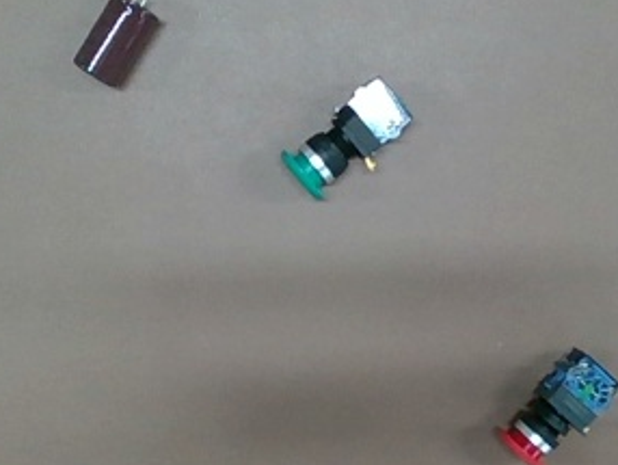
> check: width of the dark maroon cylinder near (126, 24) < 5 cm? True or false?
true
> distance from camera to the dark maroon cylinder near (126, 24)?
Depth: 49.7 cm.
